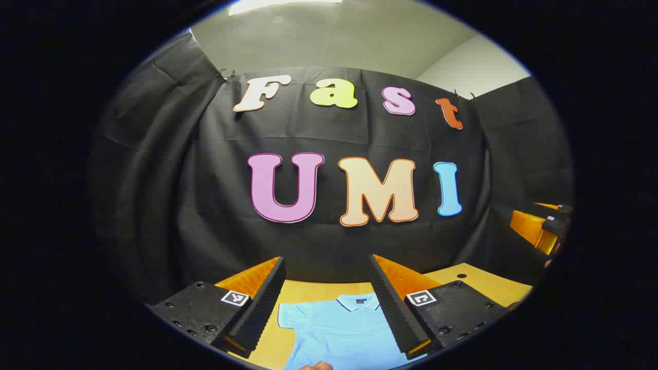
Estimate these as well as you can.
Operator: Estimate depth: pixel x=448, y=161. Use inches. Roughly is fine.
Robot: around 24 inches
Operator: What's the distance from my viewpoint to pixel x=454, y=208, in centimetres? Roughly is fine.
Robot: around 59 centimetres
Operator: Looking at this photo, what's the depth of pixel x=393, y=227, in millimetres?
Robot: around 597 millimetres
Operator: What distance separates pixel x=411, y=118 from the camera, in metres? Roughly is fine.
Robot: around 0.69 metres
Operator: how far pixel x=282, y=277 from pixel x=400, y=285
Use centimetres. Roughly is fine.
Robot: around 10 centimetres
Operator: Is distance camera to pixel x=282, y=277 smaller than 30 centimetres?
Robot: yes
